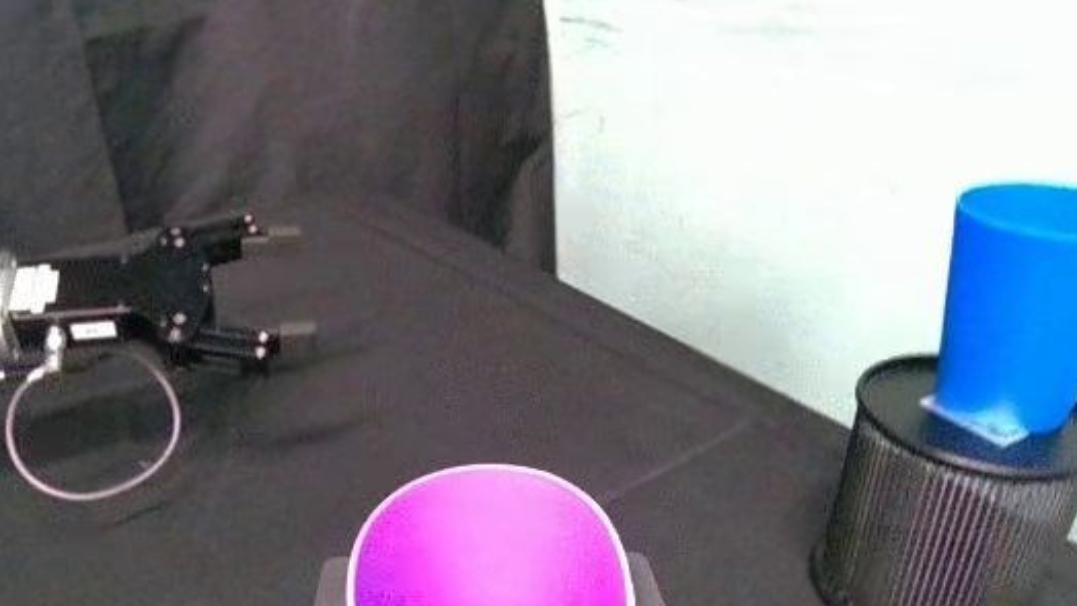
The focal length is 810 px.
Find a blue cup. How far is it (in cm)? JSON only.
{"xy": [1020, 311], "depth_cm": 27.8}
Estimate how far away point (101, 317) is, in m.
0.402
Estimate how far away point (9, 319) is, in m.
0.394
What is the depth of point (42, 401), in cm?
54.2
